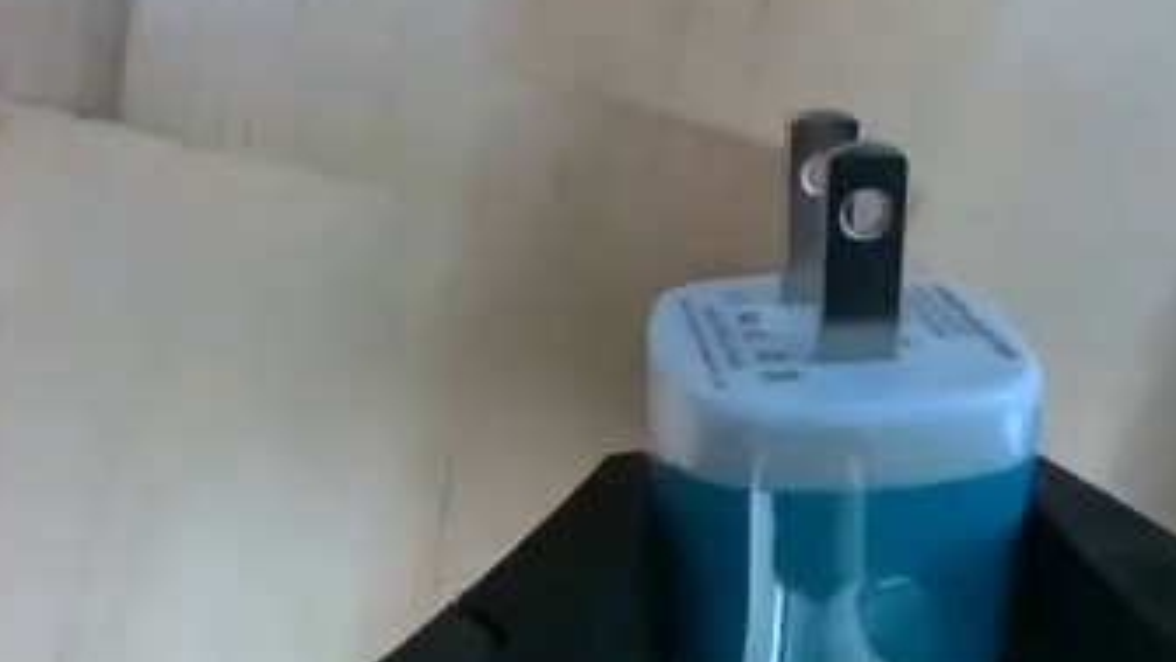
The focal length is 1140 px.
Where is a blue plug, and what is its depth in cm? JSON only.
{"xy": [848, 387], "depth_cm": 9.0}
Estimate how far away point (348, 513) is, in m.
0.126
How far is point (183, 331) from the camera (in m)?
0.116
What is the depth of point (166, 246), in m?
0.113
